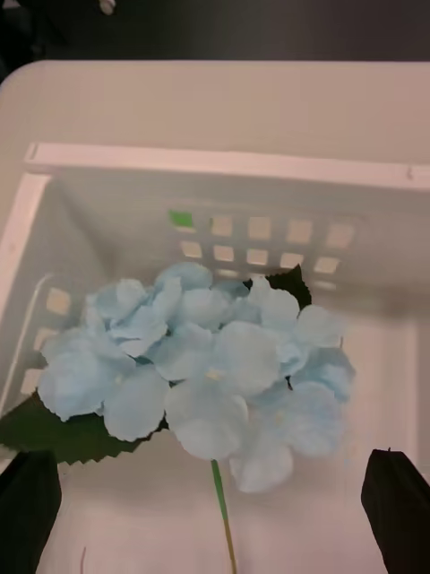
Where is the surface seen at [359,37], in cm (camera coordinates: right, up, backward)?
(55.4, 94.6, -131.2)

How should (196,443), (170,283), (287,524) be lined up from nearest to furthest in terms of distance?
(196,443), (170,283), (287,524)

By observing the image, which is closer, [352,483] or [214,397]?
[214,397]

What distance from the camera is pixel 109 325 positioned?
19.1 centimetres

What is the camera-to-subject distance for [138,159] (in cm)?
18.6

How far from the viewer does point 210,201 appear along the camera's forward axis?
0.656 feet

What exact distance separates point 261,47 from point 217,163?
1.451m

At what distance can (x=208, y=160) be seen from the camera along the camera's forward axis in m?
0.182

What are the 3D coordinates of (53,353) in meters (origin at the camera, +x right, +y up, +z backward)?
(-0.087, -0.036, -0.191)

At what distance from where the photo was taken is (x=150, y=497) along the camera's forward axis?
24.4cm

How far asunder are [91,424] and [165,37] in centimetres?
161.9

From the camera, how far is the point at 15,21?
1.480ft

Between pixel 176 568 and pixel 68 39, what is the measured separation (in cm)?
180.6

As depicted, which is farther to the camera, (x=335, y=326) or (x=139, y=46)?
(x=139, y=46)

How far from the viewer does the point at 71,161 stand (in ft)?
0.621

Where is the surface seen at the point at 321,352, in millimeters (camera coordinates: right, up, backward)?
(58, -35, -189)

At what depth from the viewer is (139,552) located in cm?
23.5

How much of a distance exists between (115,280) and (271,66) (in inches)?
10.36

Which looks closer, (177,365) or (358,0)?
(177,365)

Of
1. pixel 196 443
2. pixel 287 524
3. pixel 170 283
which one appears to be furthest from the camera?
pixel 287 524

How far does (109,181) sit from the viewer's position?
196 millimetres

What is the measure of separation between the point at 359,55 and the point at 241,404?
1.544 m

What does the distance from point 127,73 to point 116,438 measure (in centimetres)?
36.2
